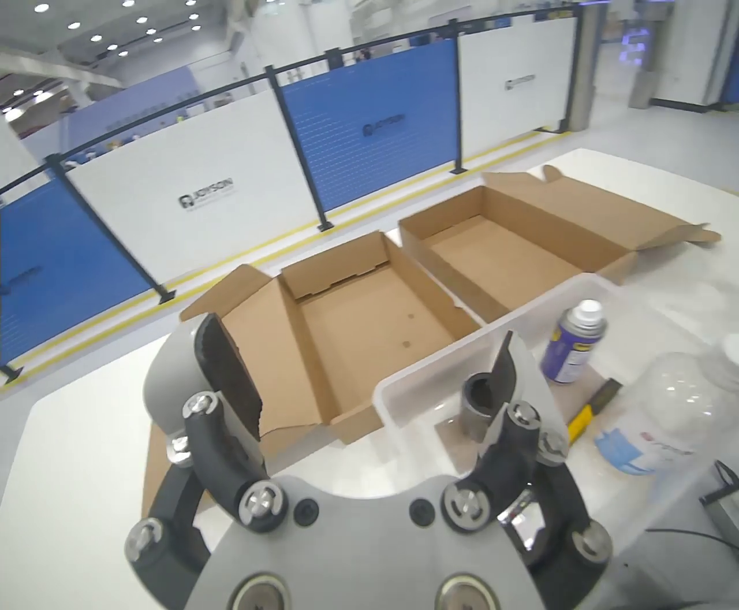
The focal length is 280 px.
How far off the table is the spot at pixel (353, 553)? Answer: 271 mm.
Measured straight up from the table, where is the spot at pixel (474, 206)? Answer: 29 mm.
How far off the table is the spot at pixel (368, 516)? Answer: 268 mm.
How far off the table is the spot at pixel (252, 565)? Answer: 275 mm.
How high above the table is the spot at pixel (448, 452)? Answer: 0 mm.
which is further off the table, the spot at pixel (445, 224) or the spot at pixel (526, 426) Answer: The spot at pixel (526, 426).
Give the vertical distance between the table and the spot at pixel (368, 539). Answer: 269 mm.
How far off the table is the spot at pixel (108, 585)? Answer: 0 mm.
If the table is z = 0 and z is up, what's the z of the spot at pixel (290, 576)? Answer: 274 mm.
